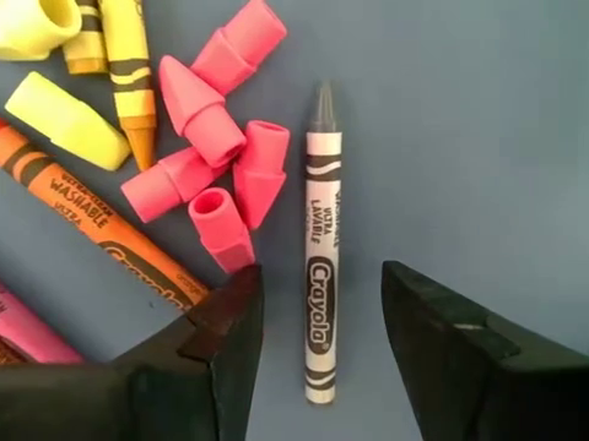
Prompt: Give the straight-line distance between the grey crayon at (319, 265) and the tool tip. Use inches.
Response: 0.4 in.

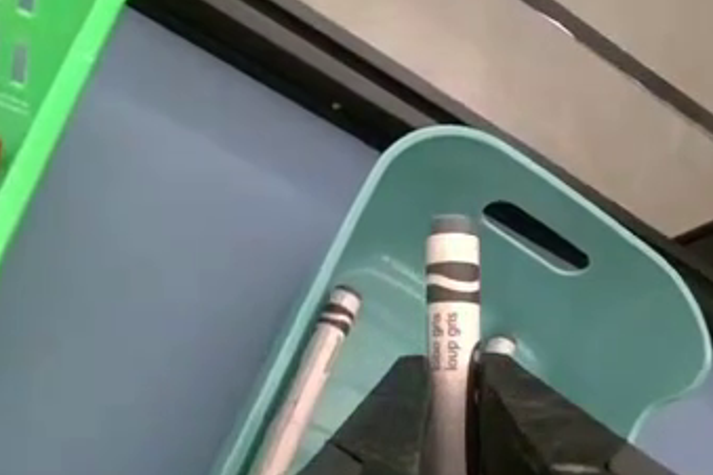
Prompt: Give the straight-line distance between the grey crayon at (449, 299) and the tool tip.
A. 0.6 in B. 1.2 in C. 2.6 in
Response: A

